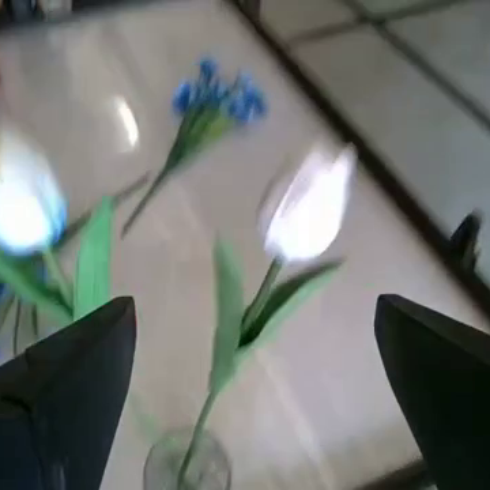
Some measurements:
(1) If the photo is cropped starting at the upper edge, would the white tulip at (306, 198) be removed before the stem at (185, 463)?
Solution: yes
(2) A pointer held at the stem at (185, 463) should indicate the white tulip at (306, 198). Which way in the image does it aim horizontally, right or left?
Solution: right
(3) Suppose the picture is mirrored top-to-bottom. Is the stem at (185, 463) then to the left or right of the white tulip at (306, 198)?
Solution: left
